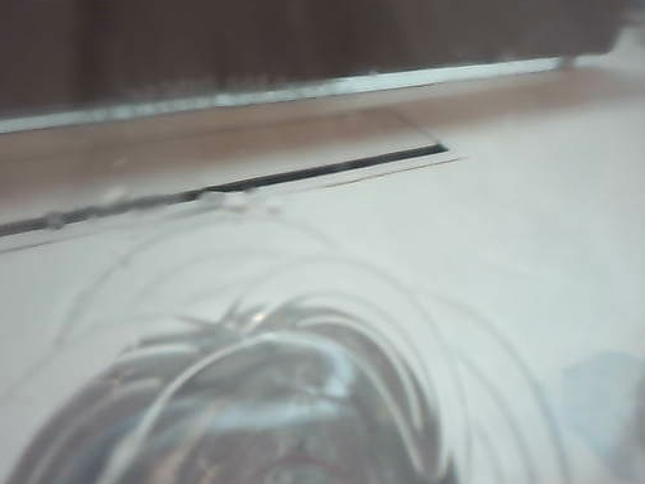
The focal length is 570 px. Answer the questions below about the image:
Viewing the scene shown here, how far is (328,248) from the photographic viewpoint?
0.349m

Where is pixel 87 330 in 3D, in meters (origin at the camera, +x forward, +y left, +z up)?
(0.278, 0.111, -0.042)

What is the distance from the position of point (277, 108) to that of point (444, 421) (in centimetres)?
35.8

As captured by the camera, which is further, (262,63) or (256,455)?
(262,63)

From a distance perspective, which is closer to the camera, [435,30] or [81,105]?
[81,105]

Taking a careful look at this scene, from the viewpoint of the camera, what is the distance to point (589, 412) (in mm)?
256

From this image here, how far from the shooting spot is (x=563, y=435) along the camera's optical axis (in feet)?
0.799

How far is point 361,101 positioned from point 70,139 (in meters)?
0.262

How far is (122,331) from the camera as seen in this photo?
27.9cm

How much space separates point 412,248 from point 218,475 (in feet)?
0.607

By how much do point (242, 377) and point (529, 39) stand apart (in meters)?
0.541

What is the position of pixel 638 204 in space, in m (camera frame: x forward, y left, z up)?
(0.428, -0.239, 0.029)

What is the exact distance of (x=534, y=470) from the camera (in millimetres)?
228

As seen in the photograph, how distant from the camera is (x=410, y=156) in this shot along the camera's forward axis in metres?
0.466

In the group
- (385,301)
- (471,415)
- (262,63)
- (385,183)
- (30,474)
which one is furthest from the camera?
(262,63)

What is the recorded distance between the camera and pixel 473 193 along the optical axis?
421 millimetres

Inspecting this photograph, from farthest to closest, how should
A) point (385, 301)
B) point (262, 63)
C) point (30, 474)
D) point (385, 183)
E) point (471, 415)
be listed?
point (262, 63)
point (385, 183)
point (385, 301)
point (471, 415)
point (30, 474)

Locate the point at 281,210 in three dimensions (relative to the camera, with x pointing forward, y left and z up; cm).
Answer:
(38.2, 2.7, 2.1)

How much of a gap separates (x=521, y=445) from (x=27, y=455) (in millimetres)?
196

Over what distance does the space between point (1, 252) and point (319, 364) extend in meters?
0.188

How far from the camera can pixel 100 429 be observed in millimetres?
236

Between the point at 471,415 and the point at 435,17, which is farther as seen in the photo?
the point at 435,17

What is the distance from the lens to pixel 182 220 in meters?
0.362
